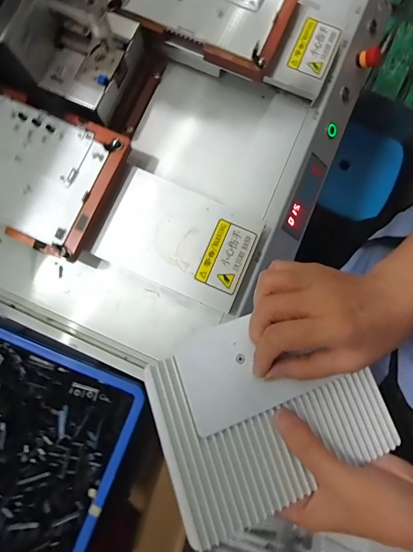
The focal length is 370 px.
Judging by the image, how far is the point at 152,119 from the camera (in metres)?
0.476

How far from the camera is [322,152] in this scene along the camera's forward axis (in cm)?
50.3

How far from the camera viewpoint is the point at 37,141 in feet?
1.340

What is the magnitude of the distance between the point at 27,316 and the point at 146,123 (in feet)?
0.966

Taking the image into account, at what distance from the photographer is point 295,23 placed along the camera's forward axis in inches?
18.07

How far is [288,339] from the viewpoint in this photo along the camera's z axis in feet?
0.884

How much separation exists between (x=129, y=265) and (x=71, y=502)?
0.355m

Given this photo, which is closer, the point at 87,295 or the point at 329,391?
the point at 329,391

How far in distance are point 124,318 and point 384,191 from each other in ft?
2.601

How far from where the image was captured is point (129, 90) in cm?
45.4

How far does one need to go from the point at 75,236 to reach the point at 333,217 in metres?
0.727

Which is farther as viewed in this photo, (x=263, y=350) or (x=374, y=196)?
(x=374, y=196)

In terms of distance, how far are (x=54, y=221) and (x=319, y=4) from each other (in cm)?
48.0

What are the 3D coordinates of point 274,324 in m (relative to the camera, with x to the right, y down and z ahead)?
(0.049, 0.033, 0.275)

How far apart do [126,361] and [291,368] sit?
0.784 feet

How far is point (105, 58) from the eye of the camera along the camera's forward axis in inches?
15.69

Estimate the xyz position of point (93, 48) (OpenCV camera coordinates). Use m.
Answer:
(-0.132, -0.266, 0.396)

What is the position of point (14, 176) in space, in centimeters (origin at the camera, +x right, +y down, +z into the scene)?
(-22.0, -11.5, 40.4)

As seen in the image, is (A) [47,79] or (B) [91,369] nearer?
(A) [47,79]

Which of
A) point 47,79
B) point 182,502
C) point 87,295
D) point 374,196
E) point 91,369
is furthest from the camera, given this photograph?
point 374,196

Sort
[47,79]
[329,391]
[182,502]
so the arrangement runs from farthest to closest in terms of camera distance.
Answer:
1. [47,79]
2. [329,391]
3. [182,502]

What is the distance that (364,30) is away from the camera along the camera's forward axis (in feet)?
1.675

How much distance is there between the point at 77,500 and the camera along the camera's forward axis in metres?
0.546
